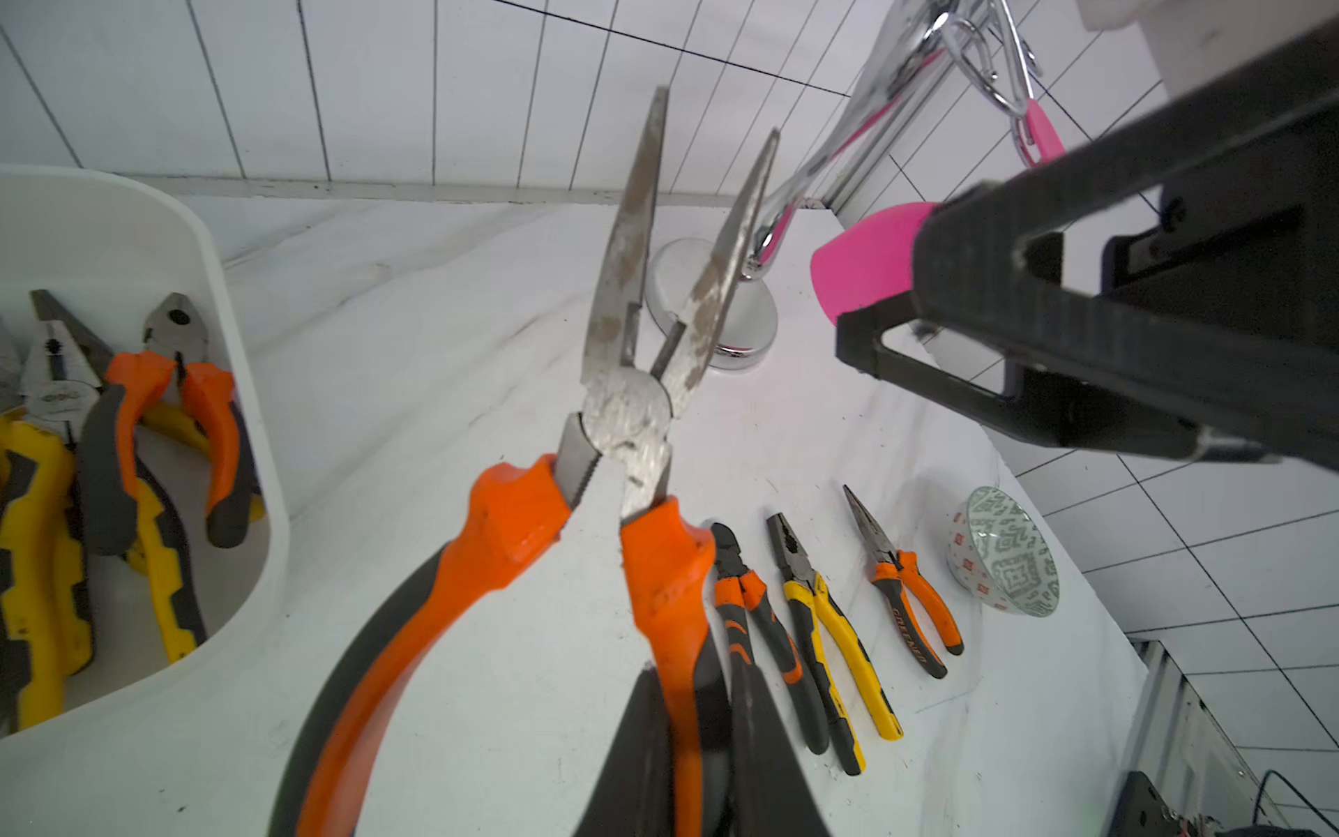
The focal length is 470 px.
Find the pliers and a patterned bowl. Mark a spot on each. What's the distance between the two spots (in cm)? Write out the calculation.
Pliers: pixel (899, 577), depth ≈ 41.4 cm
Patterned bowl: pixel (1015, 573), depth ≈ 48.5 cm
Difference in the image plane ≈ 15.2 cm
Depth difference = 48.5 − 41.4 = 7.1 cm
Distance = √(difference in the image plane² + depth difference²) = √(15.2² + 7.1²) = 16.8 cm
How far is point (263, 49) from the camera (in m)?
0.299
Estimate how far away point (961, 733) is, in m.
0.394
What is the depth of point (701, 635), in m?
0.078
